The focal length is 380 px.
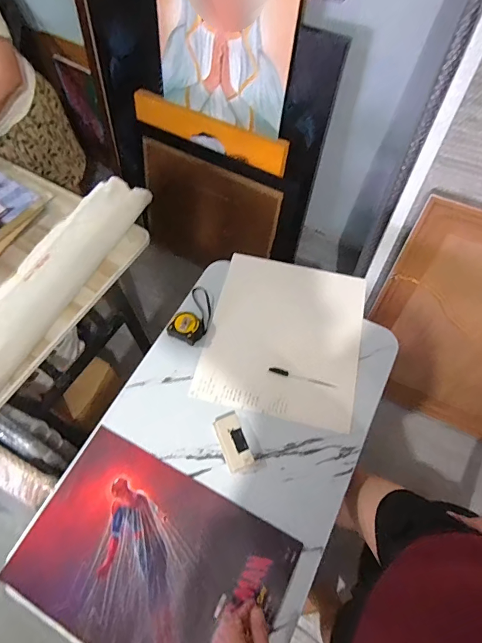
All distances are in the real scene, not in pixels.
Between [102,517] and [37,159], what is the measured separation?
1.04m

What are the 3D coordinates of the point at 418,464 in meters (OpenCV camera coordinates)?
(0.629, 0.509, 1.365)

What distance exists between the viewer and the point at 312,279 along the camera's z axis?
0.93 m

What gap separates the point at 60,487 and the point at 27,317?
0.34 meters

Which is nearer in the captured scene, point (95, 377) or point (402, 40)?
point (402, 40)

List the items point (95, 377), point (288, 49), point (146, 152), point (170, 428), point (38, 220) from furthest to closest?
point (146, 152) > point (95, 377) > point (288, 49) > point (38, 220) > point (170, 428)

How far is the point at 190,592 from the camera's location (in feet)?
2.19

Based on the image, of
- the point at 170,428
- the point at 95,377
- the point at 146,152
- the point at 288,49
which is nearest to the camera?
the point at 170,428

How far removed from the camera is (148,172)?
5.163 feet

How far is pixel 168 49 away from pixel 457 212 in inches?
40.50

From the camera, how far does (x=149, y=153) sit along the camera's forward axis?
1.51 metres

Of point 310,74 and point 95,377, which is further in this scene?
point 95,377

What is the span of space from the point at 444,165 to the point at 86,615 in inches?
47.86

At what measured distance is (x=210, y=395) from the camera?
824 millimetres

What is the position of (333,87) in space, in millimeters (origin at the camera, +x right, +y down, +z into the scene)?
(274, -689, 1134)

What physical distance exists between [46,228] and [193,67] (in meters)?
0.74

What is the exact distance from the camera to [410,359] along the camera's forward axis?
137.1 cm

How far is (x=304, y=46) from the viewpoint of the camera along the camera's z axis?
3.521ft

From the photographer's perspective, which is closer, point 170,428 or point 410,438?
point 170,428

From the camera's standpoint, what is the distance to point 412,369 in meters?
1.38

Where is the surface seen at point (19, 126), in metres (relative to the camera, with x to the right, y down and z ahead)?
(-0.634, -0.558, 1.102)

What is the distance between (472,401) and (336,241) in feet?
2.82

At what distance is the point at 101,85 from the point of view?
61.82 inches
